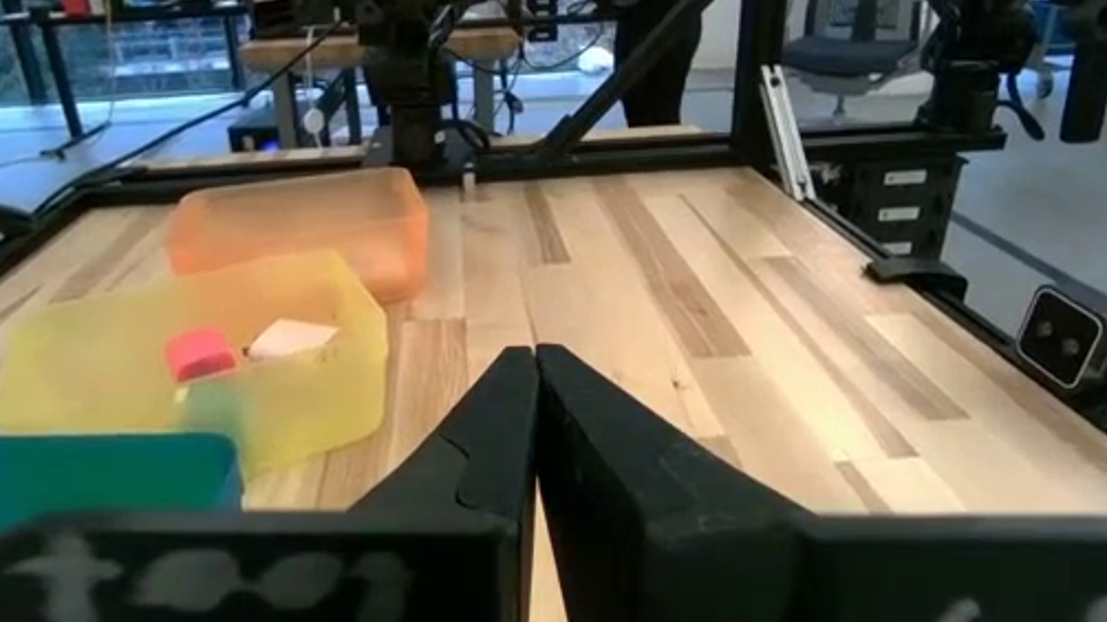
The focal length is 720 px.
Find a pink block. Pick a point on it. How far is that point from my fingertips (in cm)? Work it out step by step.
Where the fingertips would meet: at (540, 378), depth ≈ 11.0 cm
Pink block: at (197, 349), depth ≈ 42.2 cm
Forward = object depth - fingertip depth = 42.2 - 11.0 = 31.2 cm
Right of the fingertips ≈ -17.4 cm
Down from the fingertips ≈ 3.8 cm
Total distance = sqrt(forward^2 + right^2 + down^2) = sqrt(31.2^2 + (-17.4)^2 + 3.8^2) = 35.9 cm
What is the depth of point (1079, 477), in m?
0.336
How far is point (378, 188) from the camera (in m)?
0.629
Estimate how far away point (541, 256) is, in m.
0.603
